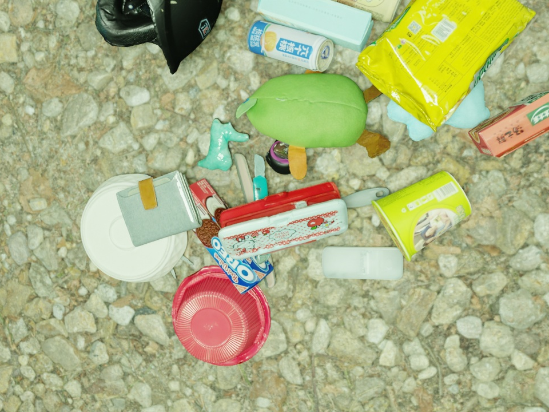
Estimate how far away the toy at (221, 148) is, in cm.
90.8
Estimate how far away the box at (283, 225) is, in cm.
82.2
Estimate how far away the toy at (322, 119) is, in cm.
83.5
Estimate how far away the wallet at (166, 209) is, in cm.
88.7
